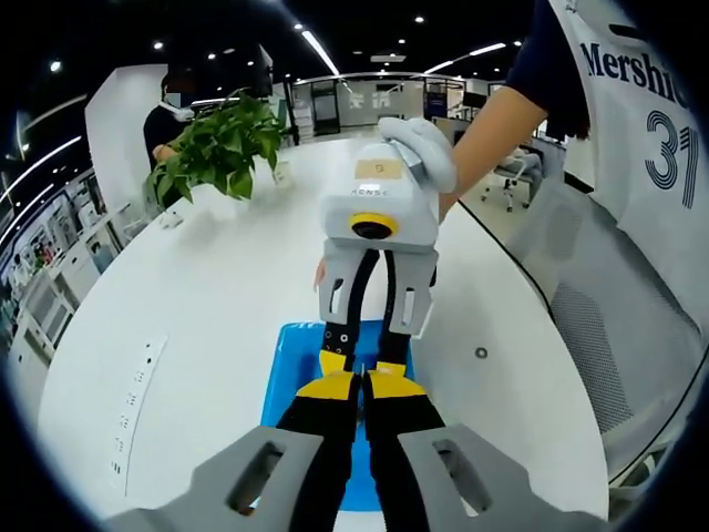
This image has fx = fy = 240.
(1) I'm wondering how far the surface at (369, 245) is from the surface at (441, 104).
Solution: Best guess: 263.9 inches.
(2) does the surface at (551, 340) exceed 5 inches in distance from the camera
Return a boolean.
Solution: true
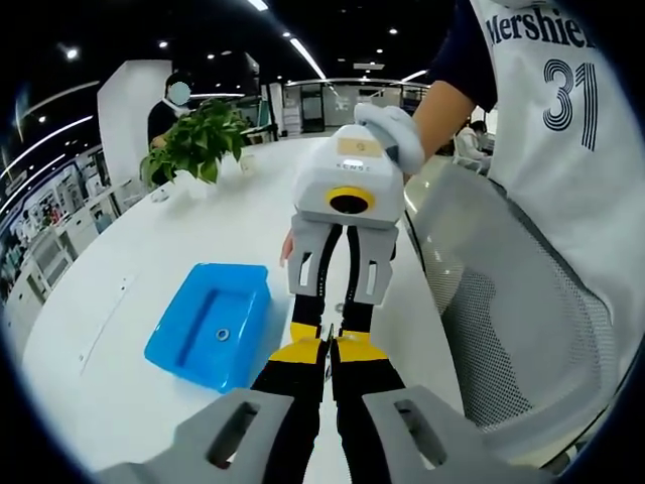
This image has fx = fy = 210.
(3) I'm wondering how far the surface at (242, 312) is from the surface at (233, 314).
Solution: Best guess: 0.5 inches.
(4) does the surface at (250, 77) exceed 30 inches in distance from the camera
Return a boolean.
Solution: true
